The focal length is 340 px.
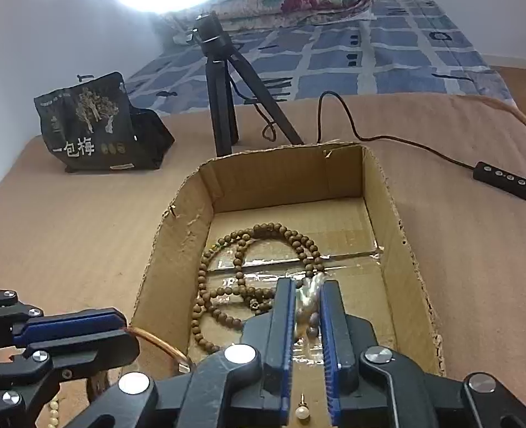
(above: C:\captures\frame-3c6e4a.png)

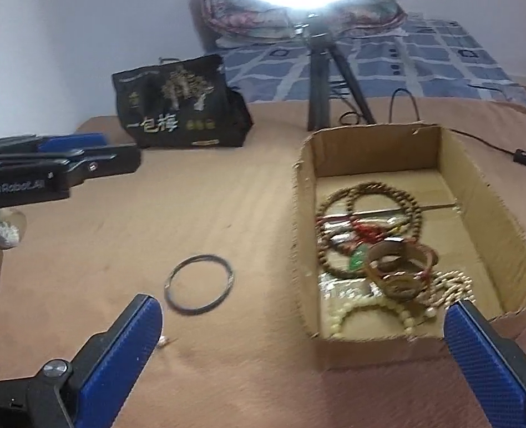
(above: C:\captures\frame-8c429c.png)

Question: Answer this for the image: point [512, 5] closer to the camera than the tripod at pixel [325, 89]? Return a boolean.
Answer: False

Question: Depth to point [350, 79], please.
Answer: 41.1cm.

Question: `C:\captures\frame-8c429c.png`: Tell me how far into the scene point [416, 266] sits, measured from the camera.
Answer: 27.8cm.

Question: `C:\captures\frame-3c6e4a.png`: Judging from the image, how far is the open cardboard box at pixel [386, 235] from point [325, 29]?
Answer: 84.8cm.

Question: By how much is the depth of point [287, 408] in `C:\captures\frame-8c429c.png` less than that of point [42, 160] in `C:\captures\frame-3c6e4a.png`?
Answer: 39.0cm.

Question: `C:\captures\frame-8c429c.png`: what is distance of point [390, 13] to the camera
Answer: 93.3cm.

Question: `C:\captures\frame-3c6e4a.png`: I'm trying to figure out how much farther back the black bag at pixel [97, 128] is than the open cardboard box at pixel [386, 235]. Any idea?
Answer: 21.1cm.

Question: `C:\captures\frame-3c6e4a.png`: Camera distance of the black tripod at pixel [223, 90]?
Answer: 33.0cm.

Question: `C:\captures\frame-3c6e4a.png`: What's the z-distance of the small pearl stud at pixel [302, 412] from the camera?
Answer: 18.5cm.

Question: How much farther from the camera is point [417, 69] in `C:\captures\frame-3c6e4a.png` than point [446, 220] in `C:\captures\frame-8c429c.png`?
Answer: 24.6cm.

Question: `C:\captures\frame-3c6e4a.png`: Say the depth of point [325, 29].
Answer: 88.1cm.

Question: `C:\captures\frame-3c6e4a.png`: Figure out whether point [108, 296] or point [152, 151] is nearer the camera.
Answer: Point [108, 296].

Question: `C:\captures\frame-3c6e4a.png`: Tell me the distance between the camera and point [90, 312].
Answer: 15.0cm.

